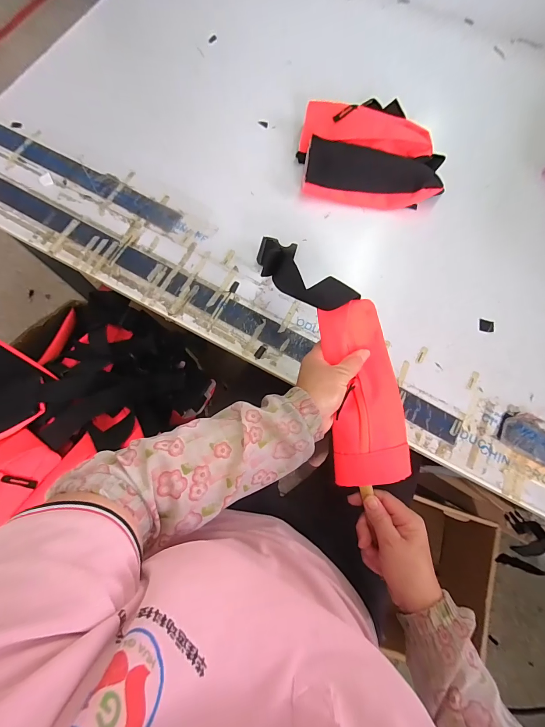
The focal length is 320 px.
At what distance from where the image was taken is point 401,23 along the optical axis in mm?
658

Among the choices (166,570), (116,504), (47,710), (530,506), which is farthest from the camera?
(530,506)

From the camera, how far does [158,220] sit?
0.550 meters

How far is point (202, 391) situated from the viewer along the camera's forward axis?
68.2 cm

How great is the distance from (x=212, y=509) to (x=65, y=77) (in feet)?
2.749

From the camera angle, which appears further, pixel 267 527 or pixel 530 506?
pixel 530 506

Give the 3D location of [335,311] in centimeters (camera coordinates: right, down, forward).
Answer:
(7.6, -6.3, 39.2)

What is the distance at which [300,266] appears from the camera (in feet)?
1.773

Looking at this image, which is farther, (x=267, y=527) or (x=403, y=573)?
(x=267, y=527)

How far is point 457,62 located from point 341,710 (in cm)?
100.0

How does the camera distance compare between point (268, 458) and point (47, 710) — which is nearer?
point (47, 710)

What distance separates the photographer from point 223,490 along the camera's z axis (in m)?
0.314

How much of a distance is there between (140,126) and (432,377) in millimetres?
689

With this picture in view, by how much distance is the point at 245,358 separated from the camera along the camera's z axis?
1.616 feet

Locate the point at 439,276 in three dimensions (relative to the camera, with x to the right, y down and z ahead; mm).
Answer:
(277, -145, 535)

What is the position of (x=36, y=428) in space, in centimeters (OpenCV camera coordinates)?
(-38.2, 10.5, 52.3)

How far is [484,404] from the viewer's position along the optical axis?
1.547 ft

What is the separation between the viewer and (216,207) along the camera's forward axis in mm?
559

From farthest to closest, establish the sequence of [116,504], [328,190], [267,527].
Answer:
[328,190] > [267,527] > [116,504]

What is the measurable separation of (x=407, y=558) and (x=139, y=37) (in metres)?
1.004

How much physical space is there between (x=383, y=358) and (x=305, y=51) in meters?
0.664

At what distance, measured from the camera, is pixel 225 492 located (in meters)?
0.314

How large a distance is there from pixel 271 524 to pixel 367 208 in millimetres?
515
